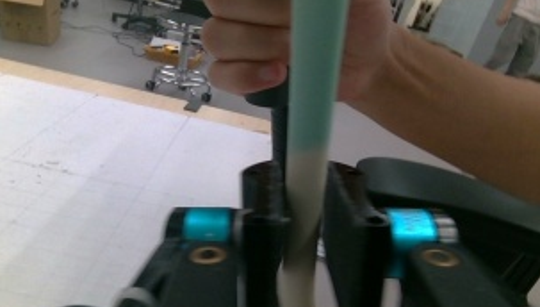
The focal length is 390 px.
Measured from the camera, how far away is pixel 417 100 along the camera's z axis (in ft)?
0.817

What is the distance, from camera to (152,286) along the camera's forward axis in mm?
69

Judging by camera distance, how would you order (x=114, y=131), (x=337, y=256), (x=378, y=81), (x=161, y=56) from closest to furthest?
(x=337, y=256)
(x=378, y=81)
(x=114, y=131)
(x=161, y=56)

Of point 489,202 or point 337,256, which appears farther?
point 489,202

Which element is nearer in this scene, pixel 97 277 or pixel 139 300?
pixel 139 300

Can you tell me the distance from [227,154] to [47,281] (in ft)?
0.817

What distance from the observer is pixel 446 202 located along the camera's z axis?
355mm

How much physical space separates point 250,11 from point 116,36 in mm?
3399

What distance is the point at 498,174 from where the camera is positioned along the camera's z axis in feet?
0.913

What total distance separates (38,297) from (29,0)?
9.148ft

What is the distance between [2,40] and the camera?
2454 millimetres

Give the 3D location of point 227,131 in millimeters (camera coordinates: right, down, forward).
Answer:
(-57, -29, 513)

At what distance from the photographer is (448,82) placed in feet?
0.812

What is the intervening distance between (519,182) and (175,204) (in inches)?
10.71

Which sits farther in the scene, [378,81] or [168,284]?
[378,81]

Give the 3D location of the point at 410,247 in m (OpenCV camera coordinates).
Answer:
(0.028, 0.019, 0.077)

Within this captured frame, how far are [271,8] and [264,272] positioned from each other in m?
0.117

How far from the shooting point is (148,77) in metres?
2.450

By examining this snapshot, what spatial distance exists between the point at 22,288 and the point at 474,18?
170.39 inches

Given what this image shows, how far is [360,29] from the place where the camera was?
0.683 feet

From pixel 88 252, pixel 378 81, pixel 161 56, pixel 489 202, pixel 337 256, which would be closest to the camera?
pixel 337 256

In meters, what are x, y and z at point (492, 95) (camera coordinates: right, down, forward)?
(0.144, -0.037, 0.254)

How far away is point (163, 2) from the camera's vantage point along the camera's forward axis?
11.818 feet
